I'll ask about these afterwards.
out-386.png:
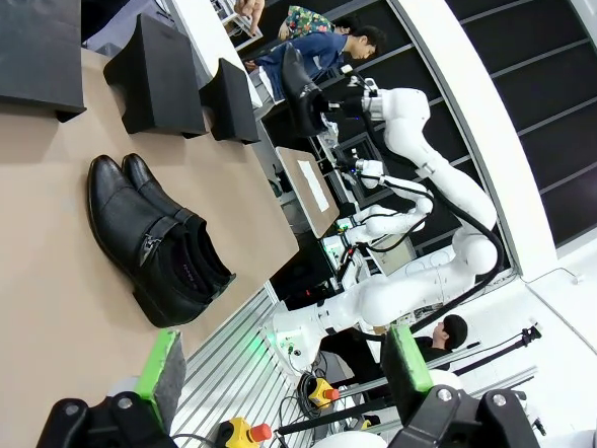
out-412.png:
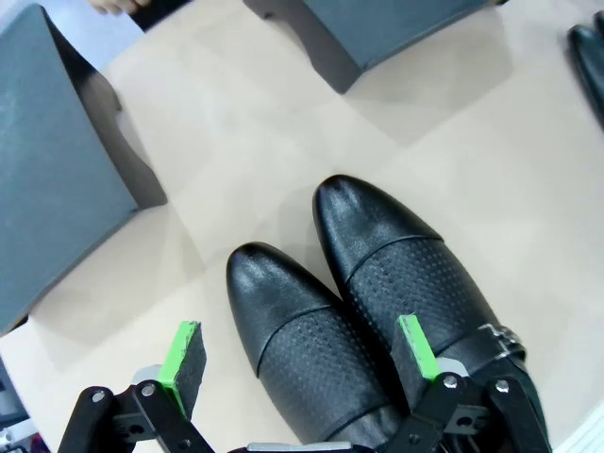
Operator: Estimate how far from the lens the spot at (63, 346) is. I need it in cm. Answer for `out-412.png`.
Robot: 28
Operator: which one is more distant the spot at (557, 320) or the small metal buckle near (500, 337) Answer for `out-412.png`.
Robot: spot at (557, 320)
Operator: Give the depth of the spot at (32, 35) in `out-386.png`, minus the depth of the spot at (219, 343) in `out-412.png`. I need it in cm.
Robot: 7
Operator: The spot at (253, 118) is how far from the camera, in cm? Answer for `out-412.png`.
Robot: 28
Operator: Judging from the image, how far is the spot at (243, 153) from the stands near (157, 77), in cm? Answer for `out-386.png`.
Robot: 56
